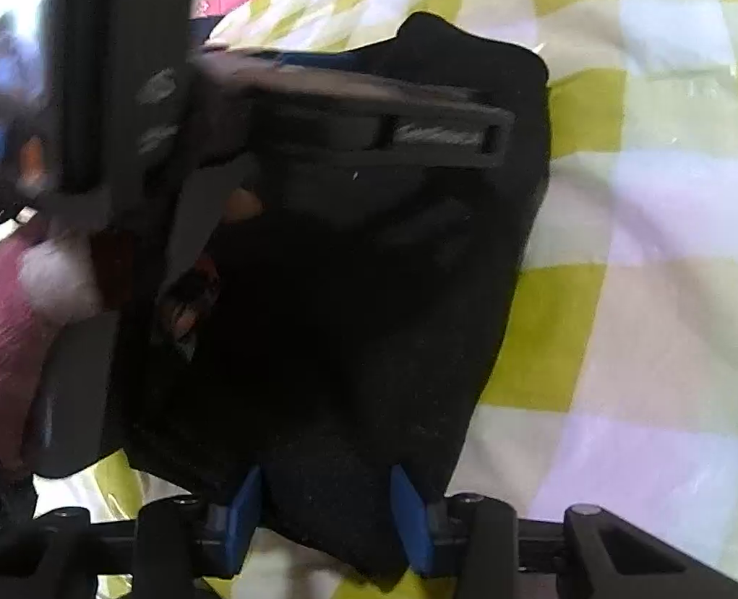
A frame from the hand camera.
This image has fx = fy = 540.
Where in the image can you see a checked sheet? column 692, row 295
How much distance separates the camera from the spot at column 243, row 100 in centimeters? 11.7 centimeters
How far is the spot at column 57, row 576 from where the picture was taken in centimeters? 5.8 centimeters
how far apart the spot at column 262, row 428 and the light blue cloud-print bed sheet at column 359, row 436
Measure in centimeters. I can't see the light blue cloud-print bed sheet here.
